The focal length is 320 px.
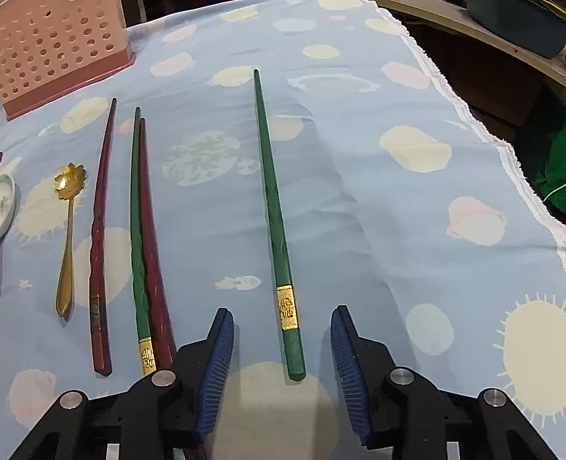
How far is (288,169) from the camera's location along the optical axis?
0.184 meters

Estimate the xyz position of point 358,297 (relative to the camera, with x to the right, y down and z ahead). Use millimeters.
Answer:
(33, 30, 135)

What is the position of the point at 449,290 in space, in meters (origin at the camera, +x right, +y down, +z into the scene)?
(0.077, 0.028, 0.132)

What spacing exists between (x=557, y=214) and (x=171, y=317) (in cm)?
75.9

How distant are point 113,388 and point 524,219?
0.241m

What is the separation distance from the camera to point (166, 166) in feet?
0.646

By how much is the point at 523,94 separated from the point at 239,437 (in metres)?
0.736

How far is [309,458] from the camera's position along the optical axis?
0.098 meters

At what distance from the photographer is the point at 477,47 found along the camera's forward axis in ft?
1.541

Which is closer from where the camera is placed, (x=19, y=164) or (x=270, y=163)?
(x=270, y=163)

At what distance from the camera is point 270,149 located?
0.194 metres

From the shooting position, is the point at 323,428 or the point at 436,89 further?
the point at 436,89

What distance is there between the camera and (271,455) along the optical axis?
10.0cm

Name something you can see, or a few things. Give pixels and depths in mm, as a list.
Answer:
- lone green chopstick [274,223]: 161 mm

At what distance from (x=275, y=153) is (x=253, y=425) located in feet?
0.491

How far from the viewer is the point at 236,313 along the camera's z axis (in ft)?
0.448

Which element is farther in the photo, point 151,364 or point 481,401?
point 151,364

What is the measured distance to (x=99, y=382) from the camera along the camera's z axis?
4.67 inches
